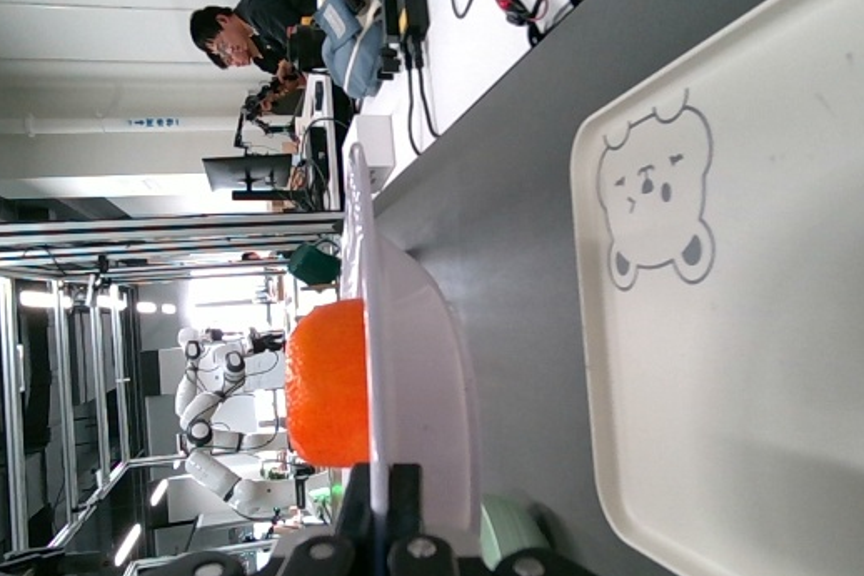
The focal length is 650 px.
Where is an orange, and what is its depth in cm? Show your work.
Position in the image: (324, 346)
Edge pixels: (322, 305), (329, 467)
Apparent span = √((329 - 322)² + (467 - 305)²) = 162 px
Real span ≈ 5.5 cm
Distance from the camera = focal length · real span / apparent span = 650 · 5.5 / 162 = 22.1 cm
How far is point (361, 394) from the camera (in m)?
0.21
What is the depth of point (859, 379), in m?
0.24
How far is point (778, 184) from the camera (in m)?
0.28
